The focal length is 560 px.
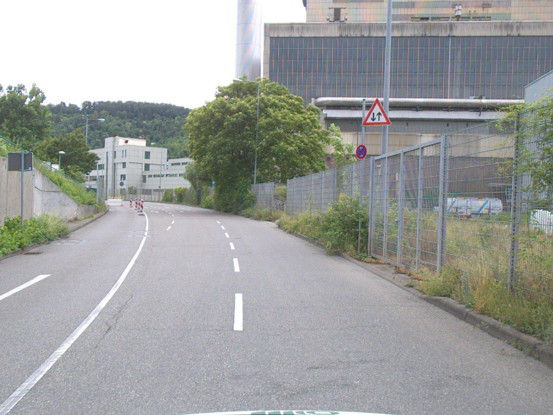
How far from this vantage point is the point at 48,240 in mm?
20723

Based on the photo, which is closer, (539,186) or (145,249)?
(539,186)

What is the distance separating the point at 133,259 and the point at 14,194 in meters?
9.26

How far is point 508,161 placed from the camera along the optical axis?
25.5ft

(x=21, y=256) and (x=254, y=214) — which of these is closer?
(x=21, y=256)

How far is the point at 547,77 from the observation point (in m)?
48.9

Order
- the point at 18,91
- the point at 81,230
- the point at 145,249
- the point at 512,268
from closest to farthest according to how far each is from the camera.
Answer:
the point at 512,268
the point at 145,249
the point at 81,230
the point at 18,91

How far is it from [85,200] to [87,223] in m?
6.91

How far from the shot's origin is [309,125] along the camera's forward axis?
174 feet

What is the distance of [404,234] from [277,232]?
47.7ft

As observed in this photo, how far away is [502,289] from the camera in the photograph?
24.2ft

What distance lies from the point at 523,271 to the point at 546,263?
0.27 m

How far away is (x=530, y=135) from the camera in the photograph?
7364mm

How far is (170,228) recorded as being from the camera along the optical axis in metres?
30.2

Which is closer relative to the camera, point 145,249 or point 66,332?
point 66,332

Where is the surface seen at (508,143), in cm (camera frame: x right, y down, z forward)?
(327, -87, 793)

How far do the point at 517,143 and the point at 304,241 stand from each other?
1472 cm

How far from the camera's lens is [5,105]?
3851 cm

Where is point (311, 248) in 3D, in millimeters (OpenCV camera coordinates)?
(1179, 1322, 18767)

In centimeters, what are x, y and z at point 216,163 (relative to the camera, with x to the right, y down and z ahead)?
(-587, -417, 5489)

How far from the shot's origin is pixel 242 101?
48129 mm

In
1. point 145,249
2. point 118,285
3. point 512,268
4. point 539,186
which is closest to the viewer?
point 539,186

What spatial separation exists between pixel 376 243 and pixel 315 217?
25.7 ft
